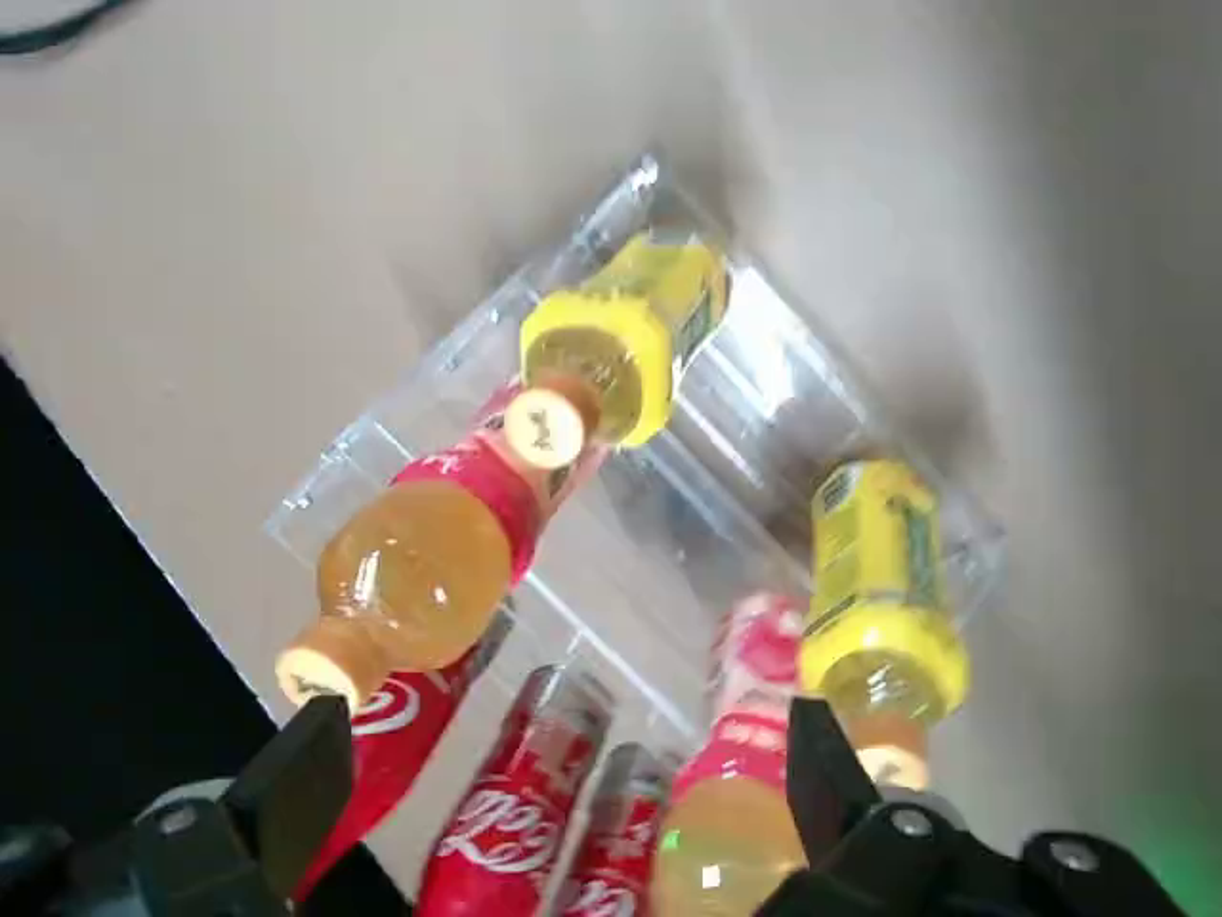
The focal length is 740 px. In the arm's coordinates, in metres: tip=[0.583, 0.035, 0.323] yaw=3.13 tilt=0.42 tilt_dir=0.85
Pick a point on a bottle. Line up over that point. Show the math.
Bottle: at (417, 572)
Spot straight below the gripper: (764, 327)
Offset right in the picture ≈ -0.086 m
Offset up in the picture ≈ -0.028 m
Picture right, in the arm's axes = (cos(yaw), sin(yaw)) = (cos(3.13), sin(3.13)) = (-1.000, 0.012)
Picture up, in the arm's axes = (-sin(yaw), cos(yaw)) = (-0.012, -1.000)
Move = offset right · picture right + offset up · picture up = -0.086 · (-1.000, 0.012) + (-0.028) · (-0.012, -1.000) = (0.086, 0.027) m
Target = tip + move = (0.583, 0.035) + (0.086, 0.027) = (0.669, 0.062) m
Distance to move = √(0.086² + 0.027²) = 0.090 m
Lined up before moving (within 0.02 m)? 0.090 ≥ 0.02, so no
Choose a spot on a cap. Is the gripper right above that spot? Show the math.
Cap: at (333, 658)
Spot straight below the gripper: (764, 327)
Offset right in the picture ≈ -0.090 m
Offset up in the picture ≈ -0.032 m
Picture right, in the arm's axes = (cos(yaw), sin(yaw)) = (cos(3.13), sin(3.13)) = (-1.000, 0.012)
Picture up, in the arm's axes = (-sin(yaw), cos(yaw)) = (-0.012, -1.000)
Move = offset right · picture right + offset up · picture up = -0.090 · (-1.000, 0.012) + (-0.032) · (-0.012, -1.000) = (0.090, 0.031) m
Target = tip + move = (0.583, 0.035) + (0.090, 0.031) = (0.673, 0.066) m
Distance to move = √(0.090² + 0.031²) = 0.095 m
Lined up (within 0.02 m)? 0.095 ≥ 0.02, so no
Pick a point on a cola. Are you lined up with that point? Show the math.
Cola: at (489, 864)
Spot straight below the gripper: (764, 327)
Offset right in the picture ≈ -0.065 m
Offset up in the picture ≈ -0.157 m
Picture right, in the arm's axes = (cos(yaw), sin(yaw)) = (cos(3.13), sin(3.13)) = (-1.000, 0.012)
Picture up, in the arm's axes = (-sin(yaw), cos(yaw)) = (-0.012, -1.000)
Move = offset right · picture right + offset up · picture up = -0.065 · (-1.000, 0.012) + (-0.157) · (-0.012, -1.000) = (0.067, 0.156) m
Target = tip + move = (0.583, 0.035) + (0.067, 0.156) = (0.650, 0.191) m
Distance to move = √(0.067² + 0.156²) = 0.170 m
Lined up (within 0.02 m)? 0.170 ≥ 0.02, so no
